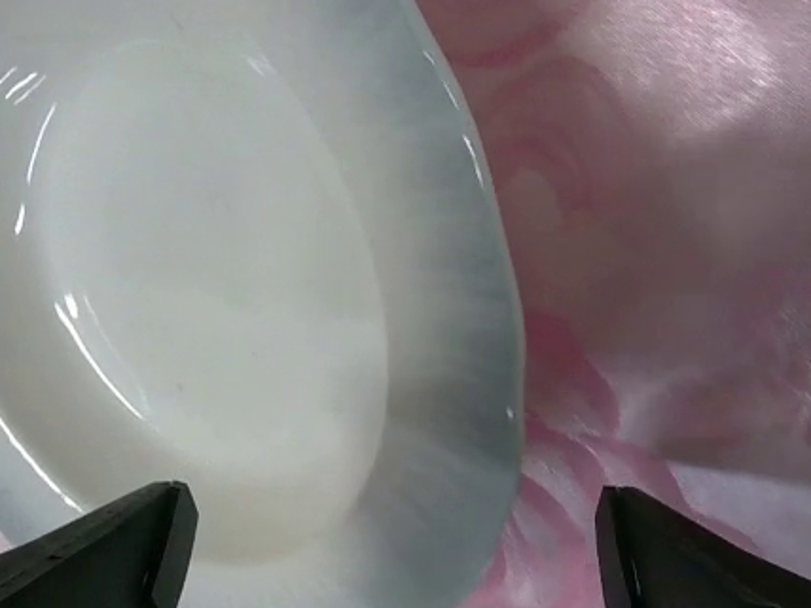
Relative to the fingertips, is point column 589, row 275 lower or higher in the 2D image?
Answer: higher
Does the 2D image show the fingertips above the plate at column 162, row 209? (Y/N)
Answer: N
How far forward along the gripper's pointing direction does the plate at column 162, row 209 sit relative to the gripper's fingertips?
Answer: 3 in
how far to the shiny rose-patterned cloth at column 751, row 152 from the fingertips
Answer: 4 in
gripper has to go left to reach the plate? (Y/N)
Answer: Y
